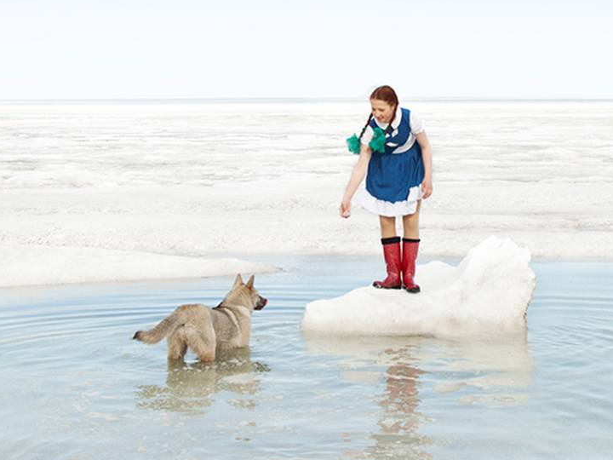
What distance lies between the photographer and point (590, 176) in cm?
2570

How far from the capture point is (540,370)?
25.9ft

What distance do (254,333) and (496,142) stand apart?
3351 cm

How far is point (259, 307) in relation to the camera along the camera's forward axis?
9.25 m

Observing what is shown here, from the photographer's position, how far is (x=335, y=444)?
6.23 metres

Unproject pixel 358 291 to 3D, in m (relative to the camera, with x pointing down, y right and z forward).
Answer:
(0.46, 0.38, 9.46)

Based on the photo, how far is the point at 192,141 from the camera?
146 ft

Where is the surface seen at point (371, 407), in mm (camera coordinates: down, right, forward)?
(970, 356, 6984)

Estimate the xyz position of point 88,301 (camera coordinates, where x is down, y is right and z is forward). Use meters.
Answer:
(0.61, -1.87, 11.18)

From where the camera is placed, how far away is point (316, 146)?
135 feet

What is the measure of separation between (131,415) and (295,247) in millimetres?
8435

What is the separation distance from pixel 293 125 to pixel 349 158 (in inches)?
1299

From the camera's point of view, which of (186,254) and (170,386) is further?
(186,254)

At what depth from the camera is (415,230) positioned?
34.3 ft

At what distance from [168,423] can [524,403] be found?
1.95m

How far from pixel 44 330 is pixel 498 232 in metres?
7.89

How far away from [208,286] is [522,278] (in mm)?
3673

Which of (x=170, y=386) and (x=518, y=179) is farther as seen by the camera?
(x=518, y=179)

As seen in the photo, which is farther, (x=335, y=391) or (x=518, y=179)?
(x=518, y=179)

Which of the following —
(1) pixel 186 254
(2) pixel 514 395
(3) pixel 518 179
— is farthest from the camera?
(3) pixel 518 179

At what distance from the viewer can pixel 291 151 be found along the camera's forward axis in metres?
37.8

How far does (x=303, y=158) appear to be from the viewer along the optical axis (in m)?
33.5

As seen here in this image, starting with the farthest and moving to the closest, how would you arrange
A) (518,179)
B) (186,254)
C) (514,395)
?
1. (518,179)
2. (186,254)
3. (514,395)
